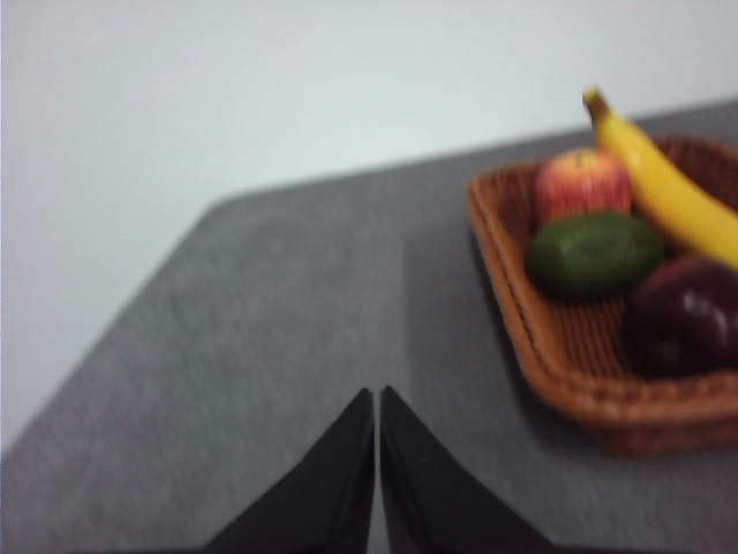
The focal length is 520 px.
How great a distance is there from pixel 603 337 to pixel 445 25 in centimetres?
48.8

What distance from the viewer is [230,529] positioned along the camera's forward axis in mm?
72

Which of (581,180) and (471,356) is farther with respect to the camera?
(581,180)

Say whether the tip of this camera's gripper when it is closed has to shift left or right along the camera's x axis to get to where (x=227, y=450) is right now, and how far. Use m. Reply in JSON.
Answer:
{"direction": "left", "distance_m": 0.088}

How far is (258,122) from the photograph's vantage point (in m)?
0.704

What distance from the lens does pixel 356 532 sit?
9.6 centimetres

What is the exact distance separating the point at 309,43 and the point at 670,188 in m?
0.472

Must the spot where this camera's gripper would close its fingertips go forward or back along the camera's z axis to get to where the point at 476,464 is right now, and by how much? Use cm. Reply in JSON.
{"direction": "forward", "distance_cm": 13.9}

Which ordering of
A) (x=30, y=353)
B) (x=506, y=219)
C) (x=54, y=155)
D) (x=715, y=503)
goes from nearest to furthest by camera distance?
(x=715, y=503) → (x=506, y=219) → (x=54, y=155) → (x=30, y=353)

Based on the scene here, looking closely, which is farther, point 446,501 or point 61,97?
point 61,97

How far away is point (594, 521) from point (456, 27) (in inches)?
23.35

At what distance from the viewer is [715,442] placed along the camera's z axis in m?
0.235

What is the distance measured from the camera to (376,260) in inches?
18.78

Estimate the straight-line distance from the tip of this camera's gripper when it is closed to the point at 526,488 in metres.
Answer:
0.155

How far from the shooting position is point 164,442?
1.059ft

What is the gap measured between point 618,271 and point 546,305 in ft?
0.157

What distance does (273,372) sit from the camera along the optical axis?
36.2 centimetres

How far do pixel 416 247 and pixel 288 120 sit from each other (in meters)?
0.325

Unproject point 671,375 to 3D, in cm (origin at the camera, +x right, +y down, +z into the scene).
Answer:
(14.1, 4.7, 25.3)

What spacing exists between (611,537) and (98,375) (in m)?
0.363

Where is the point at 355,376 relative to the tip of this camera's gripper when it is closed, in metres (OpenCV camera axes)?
(-0.015, 0.035, 0.216)

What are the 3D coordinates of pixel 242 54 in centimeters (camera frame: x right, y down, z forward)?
(-17.0, -28.1, 66.3)

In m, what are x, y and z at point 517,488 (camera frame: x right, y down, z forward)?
(0.065, 0.099, 0.246)

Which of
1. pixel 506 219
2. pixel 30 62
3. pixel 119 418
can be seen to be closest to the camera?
pixel 119 418

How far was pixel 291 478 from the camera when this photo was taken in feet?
0.273

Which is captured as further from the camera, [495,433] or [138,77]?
[138,77]

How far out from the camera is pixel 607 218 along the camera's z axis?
0.325m
